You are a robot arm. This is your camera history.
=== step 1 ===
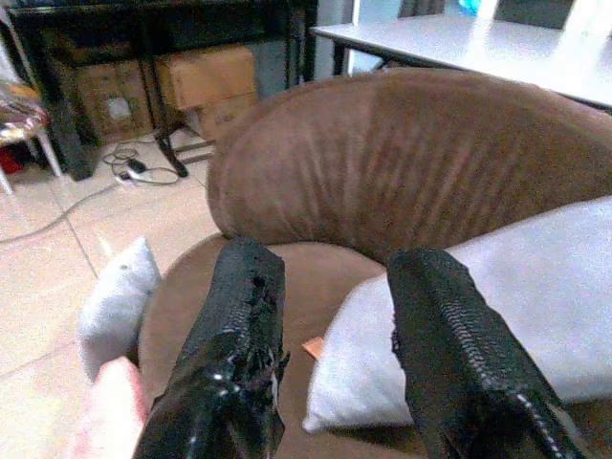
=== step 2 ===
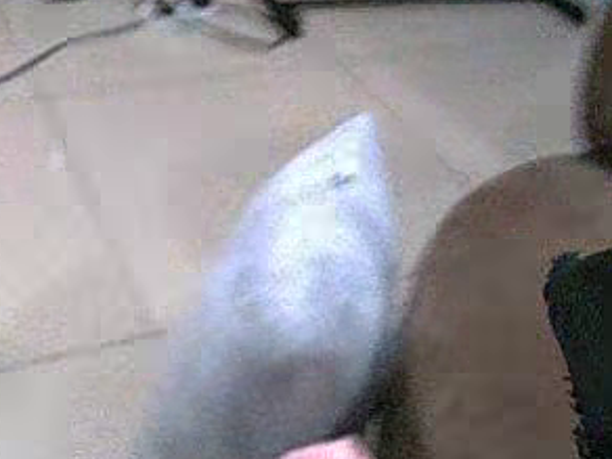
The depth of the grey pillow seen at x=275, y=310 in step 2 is 19 inches.
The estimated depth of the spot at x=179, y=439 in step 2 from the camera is 22 inches.
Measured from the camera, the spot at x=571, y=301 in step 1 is 13 inches away.
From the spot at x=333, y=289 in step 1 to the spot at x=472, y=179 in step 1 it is 12 inches.
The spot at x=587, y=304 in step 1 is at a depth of 13 inches.
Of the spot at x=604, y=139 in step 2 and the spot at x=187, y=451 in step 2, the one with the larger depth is the spot at x=604, y=139 in step 2.
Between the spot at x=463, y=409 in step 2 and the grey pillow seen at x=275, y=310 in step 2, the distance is 4 inches.
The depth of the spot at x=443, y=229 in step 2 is 24 inches.
